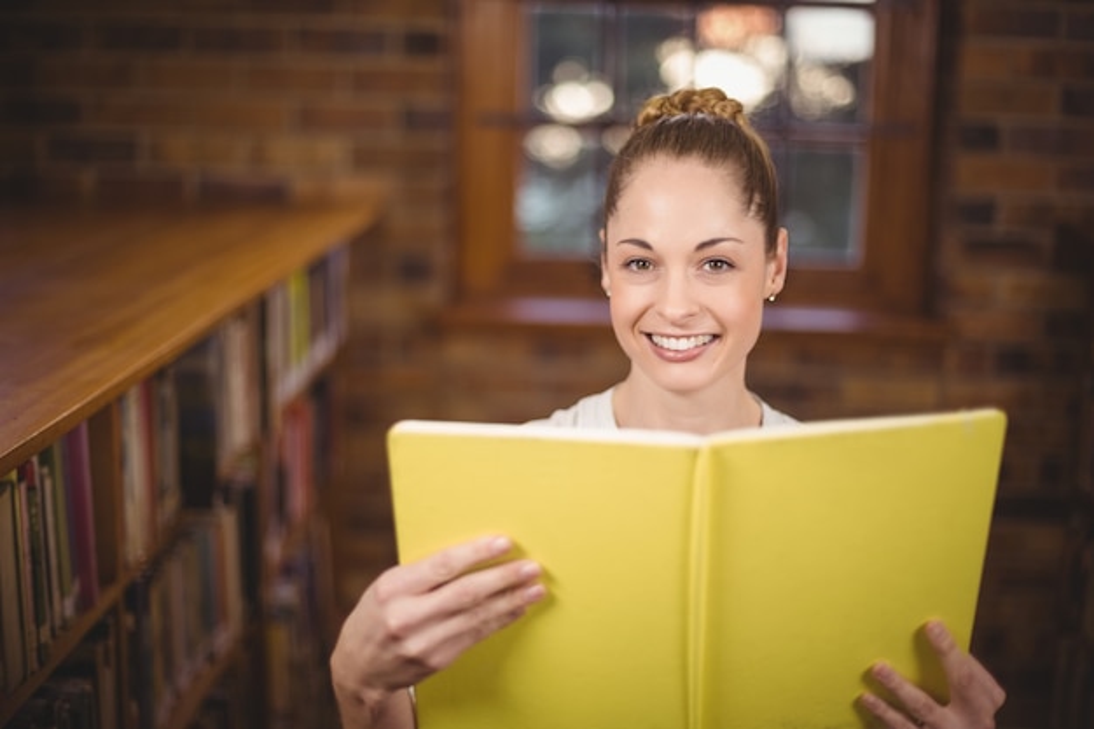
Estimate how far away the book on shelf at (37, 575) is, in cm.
132.9
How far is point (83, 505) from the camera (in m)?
1.44
